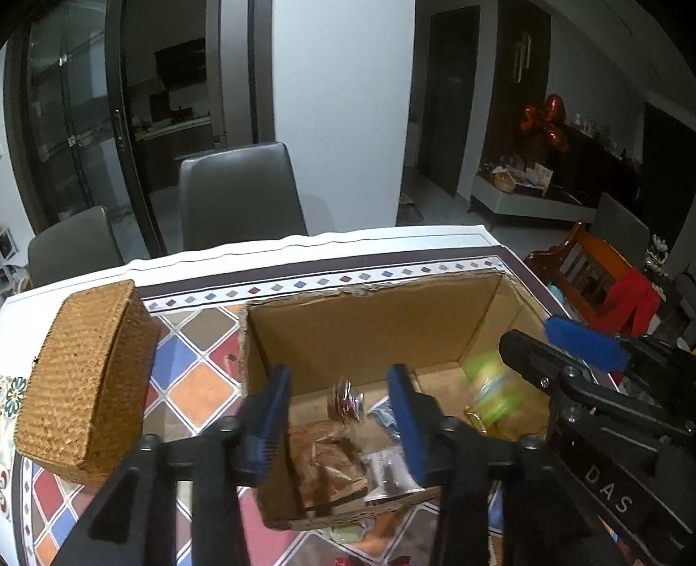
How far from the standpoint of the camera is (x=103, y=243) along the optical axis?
50.4cm

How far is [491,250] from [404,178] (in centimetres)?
269.5

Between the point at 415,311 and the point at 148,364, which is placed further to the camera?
the point at 148,364

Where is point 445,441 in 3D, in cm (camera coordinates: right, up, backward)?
(2.9, -4.5, -6.9)

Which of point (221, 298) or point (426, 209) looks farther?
point (426, 209)

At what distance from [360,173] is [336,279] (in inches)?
37.84

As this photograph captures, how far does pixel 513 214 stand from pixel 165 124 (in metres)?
3.774

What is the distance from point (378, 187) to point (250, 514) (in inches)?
53.33

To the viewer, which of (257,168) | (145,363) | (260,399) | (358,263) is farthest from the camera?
(257,168)

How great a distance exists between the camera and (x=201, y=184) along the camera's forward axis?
0.763m

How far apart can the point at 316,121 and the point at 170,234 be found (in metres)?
1.647

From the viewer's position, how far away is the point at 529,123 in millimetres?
1748

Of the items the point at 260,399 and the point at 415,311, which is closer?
the point at 260,399

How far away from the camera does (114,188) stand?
2028mm

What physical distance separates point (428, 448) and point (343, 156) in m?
1.277

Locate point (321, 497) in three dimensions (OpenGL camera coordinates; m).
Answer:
(-0.021, -0.188, -0.193)

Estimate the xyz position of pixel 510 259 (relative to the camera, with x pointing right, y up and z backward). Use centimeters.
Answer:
(34.8, 5.5, -52.9)

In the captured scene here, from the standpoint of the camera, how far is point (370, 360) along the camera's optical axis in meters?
0.266

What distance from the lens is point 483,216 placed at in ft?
7.479

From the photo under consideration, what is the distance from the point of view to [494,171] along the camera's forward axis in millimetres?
1944

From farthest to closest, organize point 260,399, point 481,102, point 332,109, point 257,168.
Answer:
point 481,102 → point 332,109 → point 257,168 → point 260,399

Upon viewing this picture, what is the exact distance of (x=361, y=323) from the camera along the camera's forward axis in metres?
0.225

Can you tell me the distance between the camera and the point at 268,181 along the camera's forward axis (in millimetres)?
826
